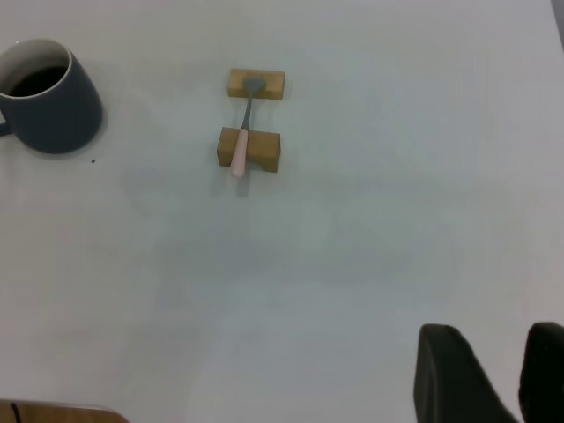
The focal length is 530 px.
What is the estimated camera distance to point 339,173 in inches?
21.64

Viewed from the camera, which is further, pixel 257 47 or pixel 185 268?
pixel 257 47

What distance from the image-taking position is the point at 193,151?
1.839 ft

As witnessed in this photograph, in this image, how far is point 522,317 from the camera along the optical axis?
1.569 ft

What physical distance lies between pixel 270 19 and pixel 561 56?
0.34 meters

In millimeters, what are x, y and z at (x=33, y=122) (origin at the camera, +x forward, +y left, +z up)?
(513, 232, 90)

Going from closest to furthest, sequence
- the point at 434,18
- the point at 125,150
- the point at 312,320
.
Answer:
the point at 312,320 → the point at 125,150 → the point at 434,18

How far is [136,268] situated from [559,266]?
15.44 inches

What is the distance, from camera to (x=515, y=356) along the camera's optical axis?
0.46 m

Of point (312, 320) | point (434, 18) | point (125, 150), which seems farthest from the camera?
point (434, 18)

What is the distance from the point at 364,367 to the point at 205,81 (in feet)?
1.16

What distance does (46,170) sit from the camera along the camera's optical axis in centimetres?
54.8

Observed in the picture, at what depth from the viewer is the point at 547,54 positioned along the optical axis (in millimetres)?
630

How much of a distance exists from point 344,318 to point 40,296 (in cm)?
27.1

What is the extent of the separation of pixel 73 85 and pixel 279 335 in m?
0.30

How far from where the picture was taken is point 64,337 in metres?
0.47

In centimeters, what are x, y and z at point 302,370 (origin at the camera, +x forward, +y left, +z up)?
(45.4, -2.1, -13.0)

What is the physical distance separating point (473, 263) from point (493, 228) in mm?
44

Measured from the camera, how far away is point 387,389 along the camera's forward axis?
1.470ft

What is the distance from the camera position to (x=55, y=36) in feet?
2.09

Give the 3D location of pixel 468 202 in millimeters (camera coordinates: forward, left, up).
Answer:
(534, -189, 14)

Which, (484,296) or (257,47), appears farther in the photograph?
(257,47)

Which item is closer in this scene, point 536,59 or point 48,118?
point 48,118
